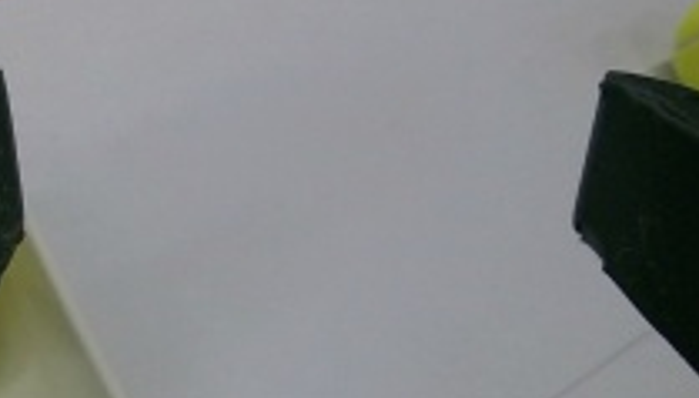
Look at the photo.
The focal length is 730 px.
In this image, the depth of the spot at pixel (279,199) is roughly 315 mm.
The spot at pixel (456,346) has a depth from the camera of 292 mm.
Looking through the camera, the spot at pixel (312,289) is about 292 mm away.
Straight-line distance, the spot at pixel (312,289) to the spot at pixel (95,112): 129 mm.
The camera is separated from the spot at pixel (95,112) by 319 mm.
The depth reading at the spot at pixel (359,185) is 330 mm.
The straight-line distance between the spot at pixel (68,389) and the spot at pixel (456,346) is 160 mm.
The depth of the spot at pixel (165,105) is 332 mm.
